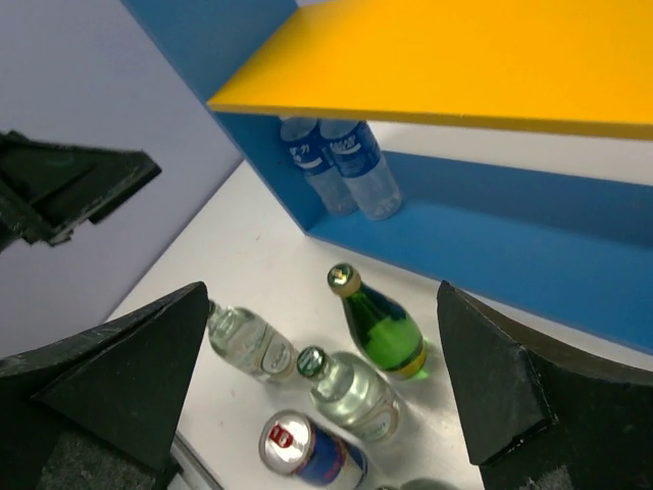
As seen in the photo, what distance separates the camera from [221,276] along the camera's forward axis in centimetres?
71.6

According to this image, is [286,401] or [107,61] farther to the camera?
[107,61]

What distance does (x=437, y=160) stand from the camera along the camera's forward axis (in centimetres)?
64.3

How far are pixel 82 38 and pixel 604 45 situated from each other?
29.31 inches

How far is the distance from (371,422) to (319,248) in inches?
12.68

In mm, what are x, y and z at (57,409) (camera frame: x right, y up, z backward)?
(-50, -30, -72)

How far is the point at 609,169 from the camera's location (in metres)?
0.505

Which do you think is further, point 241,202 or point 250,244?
point 241,202

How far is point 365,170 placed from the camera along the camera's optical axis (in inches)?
21.28

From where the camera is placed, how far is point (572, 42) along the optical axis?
267 millimetres

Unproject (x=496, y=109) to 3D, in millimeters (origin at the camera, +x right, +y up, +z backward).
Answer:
(106, 87, -261)

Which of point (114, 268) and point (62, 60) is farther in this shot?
point (114, 268)

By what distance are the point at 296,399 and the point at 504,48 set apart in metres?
0.440

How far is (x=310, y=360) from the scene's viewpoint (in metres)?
0.335

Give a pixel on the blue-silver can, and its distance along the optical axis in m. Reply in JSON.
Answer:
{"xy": [320, 456], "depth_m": 0.343}

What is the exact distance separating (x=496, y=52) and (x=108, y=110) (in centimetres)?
67.5

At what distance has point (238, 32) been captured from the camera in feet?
1.624

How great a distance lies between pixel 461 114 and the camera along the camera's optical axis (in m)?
0.274
